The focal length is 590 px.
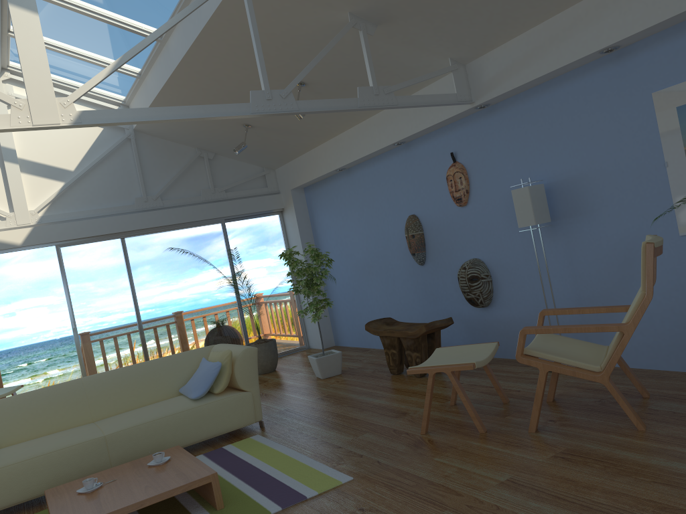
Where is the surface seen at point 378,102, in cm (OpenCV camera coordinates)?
(27, -115, 442)

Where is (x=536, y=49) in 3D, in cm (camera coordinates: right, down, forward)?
(139, -149, 428)

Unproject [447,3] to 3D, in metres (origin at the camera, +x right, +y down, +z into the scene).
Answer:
(0.73, -1.76, 4.12)

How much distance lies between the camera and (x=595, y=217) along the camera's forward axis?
171 inches

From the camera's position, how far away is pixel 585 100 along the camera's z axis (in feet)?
13.9

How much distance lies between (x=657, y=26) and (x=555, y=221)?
156 centimetres

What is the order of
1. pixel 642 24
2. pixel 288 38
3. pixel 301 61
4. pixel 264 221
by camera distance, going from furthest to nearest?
pixel 264 221, pixel 301 61, pixel 288 38, pixel 642 24

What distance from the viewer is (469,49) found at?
15.3ft

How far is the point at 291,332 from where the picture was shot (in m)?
8.28

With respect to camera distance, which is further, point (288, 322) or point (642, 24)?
point (288, 322)

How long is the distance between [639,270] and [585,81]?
54.3 inches

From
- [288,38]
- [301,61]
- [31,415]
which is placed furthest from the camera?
[301,61]

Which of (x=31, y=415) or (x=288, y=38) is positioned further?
(x=288, y=38)

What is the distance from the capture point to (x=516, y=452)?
3.18 metres

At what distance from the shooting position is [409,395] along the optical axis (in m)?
4.76

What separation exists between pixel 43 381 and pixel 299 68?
404 inches

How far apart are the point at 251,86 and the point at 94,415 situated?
3290 mm

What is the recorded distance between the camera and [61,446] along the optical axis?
12.9ft

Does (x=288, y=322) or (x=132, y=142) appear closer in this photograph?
(x=132, y=142)

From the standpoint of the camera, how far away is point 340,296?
7.76 m

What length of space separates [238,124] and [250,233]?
5.83ft

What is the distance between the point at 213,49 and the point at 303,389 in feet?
10.6

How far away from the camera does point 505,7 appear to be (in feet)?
13.4
